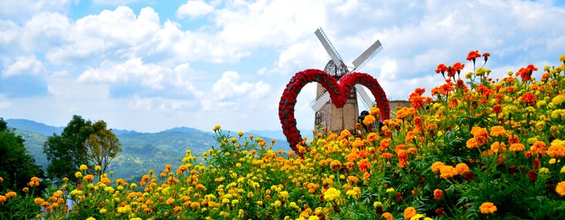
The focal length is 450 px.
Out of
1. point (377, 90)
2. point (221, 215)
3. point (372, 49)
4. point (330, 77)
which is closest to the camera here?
point (221, 215)

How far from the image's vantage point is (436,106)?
201 inches

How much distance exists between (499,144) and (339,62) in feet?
61.2

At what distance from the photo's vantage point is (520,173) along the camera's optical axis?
3322 mm

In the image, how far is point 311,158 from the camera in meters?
7.17

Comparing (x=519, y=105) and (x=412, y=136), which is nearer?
(x=412, y=136)

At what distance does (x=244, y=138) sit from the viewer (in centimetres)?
752

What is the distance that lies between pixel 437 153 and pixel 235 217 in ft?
7.58

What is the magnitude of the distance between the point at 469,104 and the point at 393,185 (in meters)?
1.25

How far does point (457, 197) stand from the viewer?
12.1ft

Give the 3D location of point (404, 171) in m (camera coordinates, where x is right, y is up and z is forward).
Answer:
(1.09, -0.55, 3.98)

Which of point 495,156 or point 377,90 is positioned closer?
point 495,156

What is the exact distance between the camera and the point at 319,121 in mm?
19922

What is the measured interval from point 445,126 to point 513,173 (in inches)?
53.5

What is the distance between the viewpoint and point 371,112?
17.0 feet

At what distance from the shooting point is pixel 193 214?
5109mm

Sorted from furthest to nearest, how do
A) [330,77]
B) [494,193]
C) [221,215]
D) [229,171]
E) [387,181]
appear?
[330,77] > [229,171] > [221,215] > [387,181] > [494,193]

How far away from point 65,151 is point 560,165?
131ft

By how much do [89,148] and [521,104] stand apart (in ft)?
126

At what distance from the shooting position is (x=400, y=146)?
12.9 ft

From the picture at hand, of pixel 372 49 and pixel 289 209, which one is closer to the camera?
pixel 289 209

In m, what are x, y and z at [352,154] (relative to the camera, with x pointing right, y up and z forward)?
(0.70, -0.44, 4.43)

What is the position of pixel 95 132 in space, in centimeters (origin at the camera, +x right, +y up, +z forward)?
(-1605, -192, 3828)
